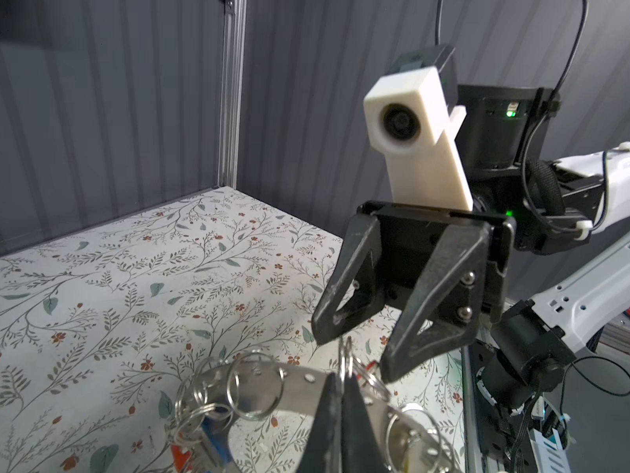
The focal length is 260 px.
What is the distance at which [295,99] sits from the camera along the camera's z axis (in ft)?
2.255

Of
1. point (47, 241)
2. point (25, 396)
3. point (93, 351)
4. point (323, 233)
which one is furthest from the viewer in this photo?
point (323, 233)

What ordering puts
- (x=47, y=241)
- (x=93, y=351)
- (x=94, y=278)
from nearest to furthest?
1. (x=93, y=351)
2. (x=94, y=278)
3. (x=47, y=241)

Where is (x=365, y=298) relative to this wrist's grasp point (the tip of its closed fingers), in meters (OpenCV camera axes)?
(0.027, -0.011, 0.088)

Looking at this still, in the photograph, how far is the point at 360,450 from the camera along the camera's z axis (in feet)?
0.203

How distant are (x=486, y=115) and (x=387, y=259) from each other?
11.6 centimetres

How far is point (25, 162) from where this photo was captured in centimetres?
45.5

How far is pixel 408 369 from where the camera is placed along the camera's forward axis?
0.390 ft

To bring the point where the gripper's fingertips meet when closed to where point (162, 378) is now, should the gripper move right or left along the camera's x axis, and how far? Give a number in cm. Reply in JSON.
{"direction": "left", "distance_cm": 18.9}

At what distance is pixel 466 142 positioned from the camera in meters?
0.188

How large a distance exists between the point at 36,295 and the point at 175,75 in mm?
460

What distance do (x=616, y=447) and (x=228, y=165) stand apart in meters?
0.990

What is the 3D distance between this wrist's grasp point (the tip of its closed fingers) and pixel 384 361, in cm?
2.6

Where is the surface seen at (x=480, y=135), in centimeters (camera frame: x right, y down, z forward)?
(12.0, -6.8, 18.0)

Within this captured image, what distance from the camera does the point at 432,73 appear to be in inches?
4.24

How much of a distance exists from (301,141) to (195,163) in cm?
29.1

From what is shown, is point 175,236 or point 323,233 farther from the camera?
point 323,233

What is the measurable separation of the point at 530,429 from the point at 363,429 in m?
0.474

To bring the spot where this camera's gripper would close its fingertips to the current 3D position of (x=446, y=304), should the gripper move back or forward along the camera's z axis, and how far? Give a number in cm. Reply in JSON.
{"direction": "forward", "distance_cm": 5.3}

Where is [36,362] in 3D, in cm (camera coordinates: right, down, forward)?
(-31.2, 13.3, 33.2)

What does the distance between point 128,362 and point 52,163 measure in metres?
0.357

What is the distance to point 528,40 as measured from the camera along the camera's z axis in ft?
1.490

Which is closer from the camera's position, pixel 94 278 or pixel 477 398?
pixel 477 398

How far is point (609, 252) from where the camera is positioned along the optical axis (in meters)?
0.297

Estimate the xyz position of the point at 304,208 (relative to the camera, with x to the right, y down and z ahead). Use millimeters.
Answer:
(-27, -77, 792)

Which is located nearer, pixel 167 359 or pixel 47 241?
pixel 167 359

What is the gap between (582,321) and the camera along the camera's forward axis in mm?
289
